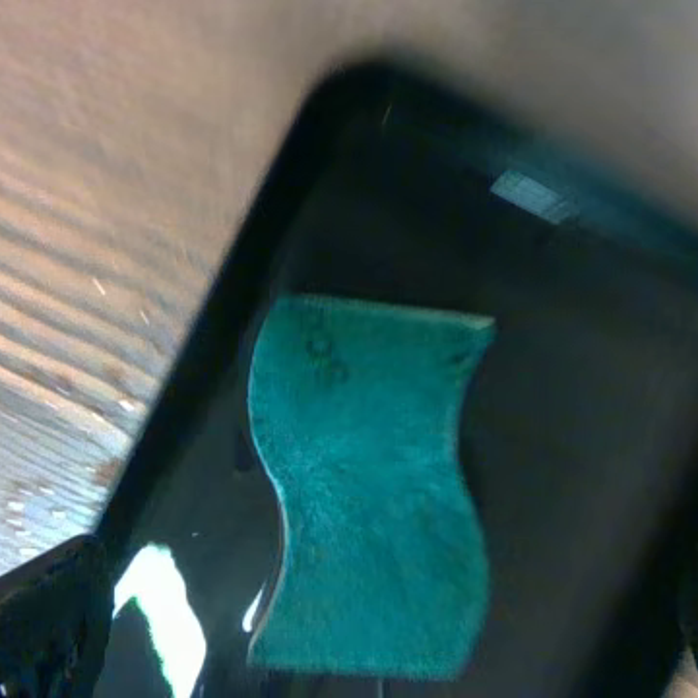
Question: Is the green sponge at (361, 365) on the left or right of the gripper as seen in the photo?
Answer: That's left.

Question: if the hand moves 7.3 in straight ahead, does it still fall short of the green sponge at (361, 365)
Answer: no

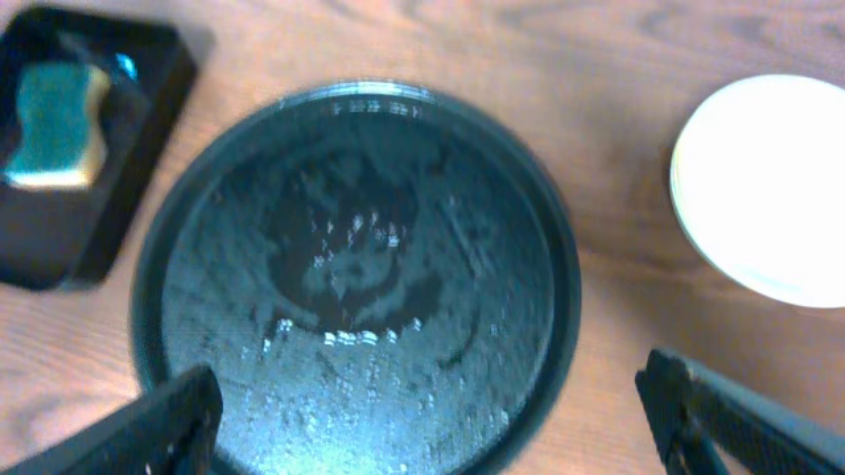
Question: Is the green sponge at (60, 156) on the left or right of the gripper as seen in the photo?
Answer: That's left.

Question: if the hand moves 8 in straight ahead, does it still fall short of the green sponge at (60, 156)
Answer: yes

